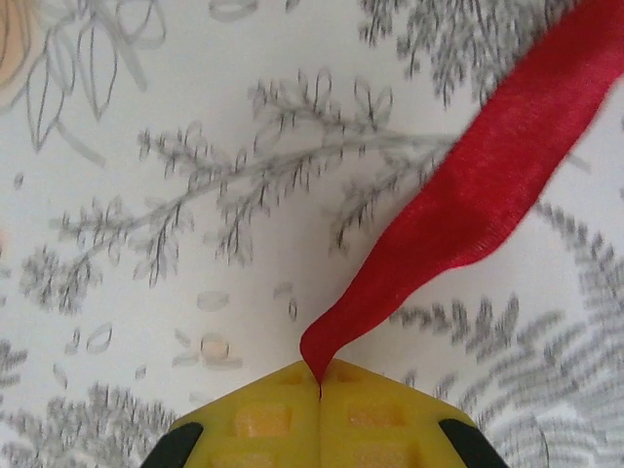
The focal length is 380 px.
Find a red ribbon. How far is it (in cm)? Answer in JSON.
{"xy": [492, 175], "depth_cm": 7.3}
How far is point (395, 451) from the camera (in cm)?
5.9
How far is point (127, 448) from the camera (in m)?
0.117
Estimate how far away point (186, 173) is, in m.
0.081
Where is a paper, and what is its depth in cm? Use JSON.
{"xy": [211, 156], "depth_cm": 7.9}
